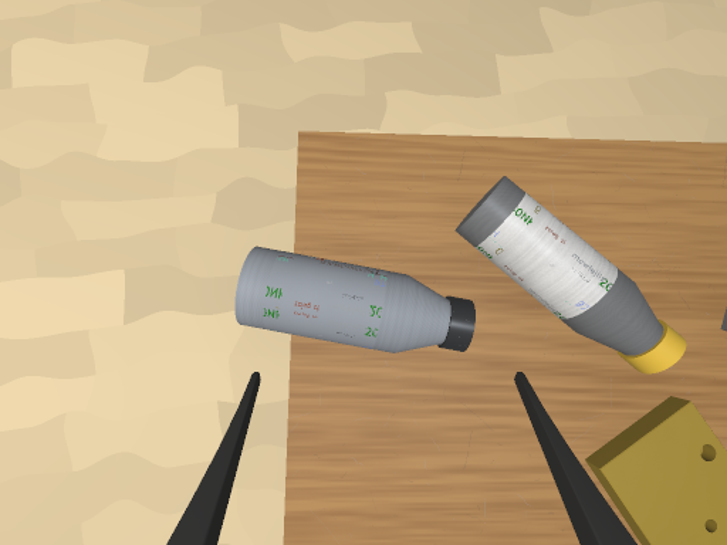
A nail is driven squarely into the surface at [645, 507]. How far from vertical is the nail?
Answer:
Approx. 0 degrees
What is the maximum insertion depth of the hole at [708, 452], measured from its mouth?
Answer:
Approx. 0.3 inches
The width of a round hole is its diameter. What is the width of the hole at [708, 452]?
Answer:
Approx. 0.4 inches
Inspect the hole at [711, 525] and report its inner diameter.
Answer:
Approx. 0.3 inches
